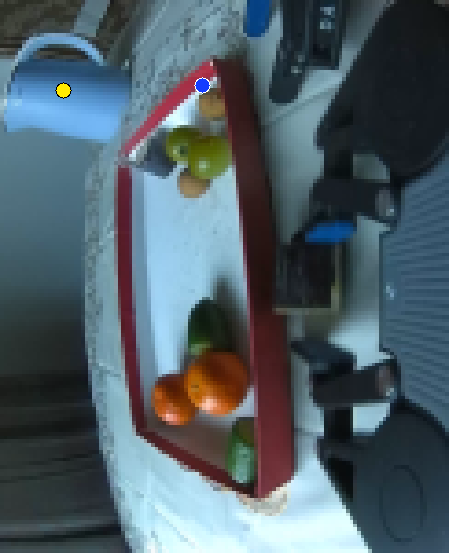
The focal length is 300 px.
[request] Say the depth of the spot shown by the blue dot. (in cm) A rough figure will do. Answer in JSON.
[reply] {"answer_cm": 22}
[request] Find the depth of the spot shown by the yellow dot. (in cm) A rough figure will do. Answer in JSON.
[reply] {"answer_cm": 38}
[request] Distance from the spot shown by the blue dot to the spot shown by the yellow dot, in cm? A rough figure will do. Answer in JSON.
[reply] {"answer_cm": 33}
